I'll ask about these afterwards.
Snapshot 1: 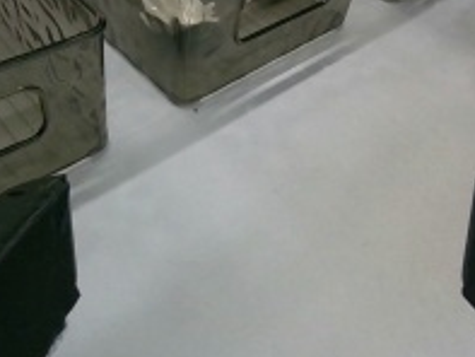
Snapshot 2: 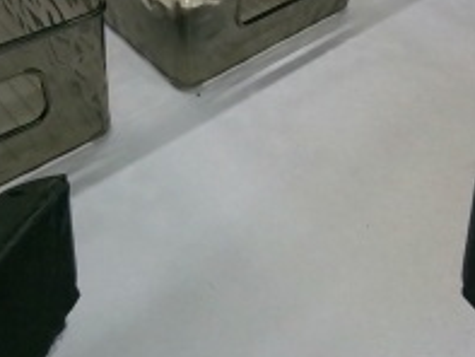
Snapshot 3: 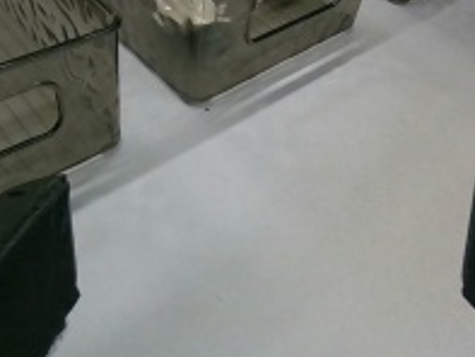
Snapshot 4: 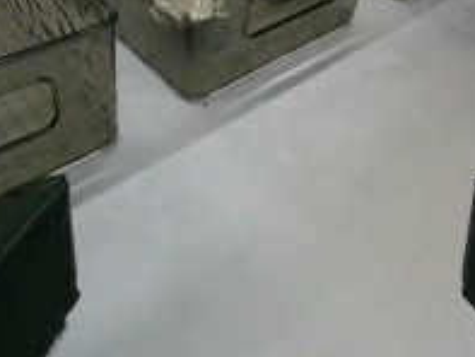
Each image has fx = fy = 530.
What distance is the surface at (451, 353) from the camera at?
Somewhere near 8.9 inches.
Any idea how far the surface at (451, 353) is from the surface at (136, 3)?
Roughly 9.2 inches.
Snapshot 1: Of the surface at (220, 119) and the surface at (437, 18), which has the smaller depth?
Should be the surface at (220, 119).
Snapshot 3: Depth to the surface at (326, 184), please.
Estimated at 10.9 inches.
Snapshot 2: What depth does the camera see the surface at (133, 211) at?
It's roughly 9.6 inches from the lens.
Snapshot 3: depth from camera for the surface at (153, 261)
I'd say 9.3 inches.
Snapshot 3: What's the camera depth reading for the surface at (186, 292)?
Depth: 9.0 inches.
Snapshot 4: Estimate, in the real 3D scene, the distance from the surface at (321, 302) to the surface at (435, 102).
Somewhere around 6.4 inches.
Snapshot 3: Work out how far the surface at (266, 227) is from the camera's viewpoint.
About 10.1 inches.
